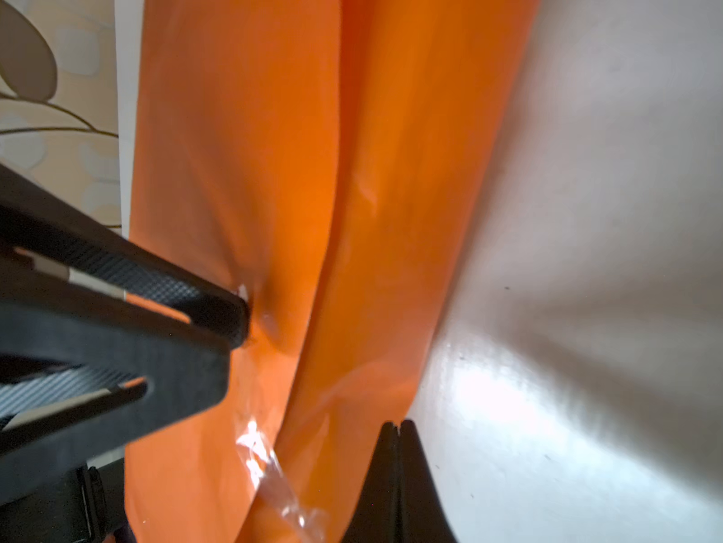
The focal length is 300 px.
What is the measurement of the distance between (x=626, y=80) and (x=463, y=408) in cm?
12.8

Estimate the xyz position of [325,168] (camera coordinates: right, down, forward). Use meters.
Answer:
(-0.008, -0.024, 0.078)

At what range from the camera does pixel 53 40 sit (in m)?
0.49

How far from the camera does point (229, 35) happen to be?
0.10 metres

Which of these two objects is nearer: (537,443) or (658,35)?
(658,35)

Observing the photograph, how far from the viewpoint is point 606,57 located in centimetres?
8.5

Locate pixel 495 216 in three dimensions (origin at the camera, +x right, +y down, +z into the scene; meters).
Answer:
(0.054, -0.021, 0.115)

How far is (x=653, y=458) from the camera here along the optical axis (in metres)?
0.09

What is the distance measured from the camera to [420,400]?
0.489 ft

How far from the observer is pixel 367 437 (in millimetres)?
127

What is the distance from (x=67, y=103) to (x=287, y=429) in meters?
0.65

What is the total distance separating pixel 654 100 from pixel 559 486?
0.13 meters

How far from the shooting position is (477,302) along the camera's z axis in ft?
0.41

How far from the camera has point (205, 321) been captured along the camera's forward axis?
3.95 inches

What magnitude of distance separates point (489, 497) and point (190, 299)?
0.14m

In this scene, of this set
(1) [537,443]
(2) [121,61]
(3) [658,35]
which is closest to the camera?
(3) [658,35]

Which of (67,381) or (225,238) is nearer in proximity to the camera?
(67,381)
